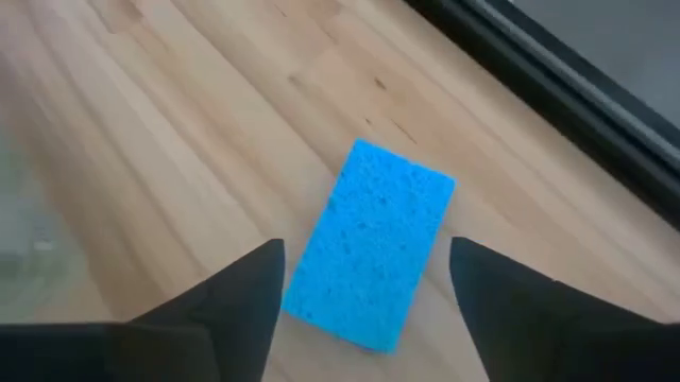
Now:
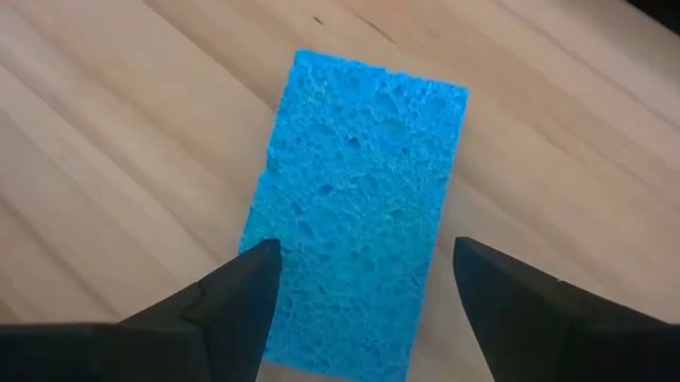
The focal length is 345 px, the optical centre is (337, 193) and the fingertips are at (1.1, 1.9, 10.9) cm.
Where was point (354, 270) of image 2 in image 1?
[373, 278]
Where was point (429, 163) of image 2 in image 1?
[426, 221]
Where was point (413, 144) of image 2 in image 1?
[418, 208]
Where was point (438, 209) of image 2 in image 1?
[428, 247]
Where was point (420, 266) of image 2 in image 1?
[412, 282]
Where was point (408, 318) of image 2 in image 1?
[401, 313]
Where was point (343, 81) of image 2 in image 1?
[382, 163]
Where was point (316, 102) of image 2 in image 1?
[363, 173]
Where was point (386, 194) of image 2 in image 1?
[398, 235]
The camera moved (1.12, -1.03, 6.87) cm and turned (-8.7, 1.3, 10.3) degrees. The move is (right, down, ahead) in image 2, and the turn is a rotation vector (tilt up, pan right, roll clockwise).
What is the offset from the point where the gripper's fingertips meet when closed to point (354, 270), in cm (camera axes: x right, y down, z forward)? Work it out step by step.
Match in image 1: (373, 278)
Lens distortion: small
With the camera's turn undone = (373, 278) rotated by (8.7, -1.3, -10.3) degrees = (374, 217)
Shift in y = 217 - 270 = -53 px
Pixels from centre = 217 - 193 = 24 px
Depth = (focal length * move down - pixels from centre * move ahead) / shift = (345 * (-1.03) - 24 * 6.87) / (-53) = (-355.35 - 164.88) / (-53) = -520.23 / (-53) = 9.8 cm
Right of the camera = (x - centre x) * depth / focal length = (354 - 337) * 9.8 / 345 = 0.5 cm
Down from the camera = (y - centre y) * depth / focal length = (270 - 193) * 9.8 / 345 = 2.2 cm
Offset = (right, down, depth) - fingertips = (0.5, 2.2, 9.8) - (1.1, 1.9, 10.9) = (-0.6, 0.3, -1.1) cm
If I closed now, would that point be between the fingertips? yes
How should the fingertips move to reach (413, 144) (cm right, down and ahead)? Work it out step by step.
Match in image 1: (418, 208)
Lens distortion: small
With the camera's turn undone = (418, 208) rotated by (8.7, -1.3, -10.3) degrees = (407, 142)
Shift in x = 407 - 413 = -6 px, too small to triangulate
Estimated depth: about 11.0 cm
Right of the camera = (x - centre x) * depth / focal length = (413 - 337) * 11.0 / 345 = 2.4 cm
Down from the camera = (y - centre y) * depth / focal length = (144 - 193) * 11.0 / 345 = -1.6 cm
Offset = (right, down, depth) - fingertips = (2.4, -1.6, 11.0) - (1.1, 1.9, 10.9) = (1.3, -3.5, 0.1) cm
If I closed now, would that point be between the fingertips? no
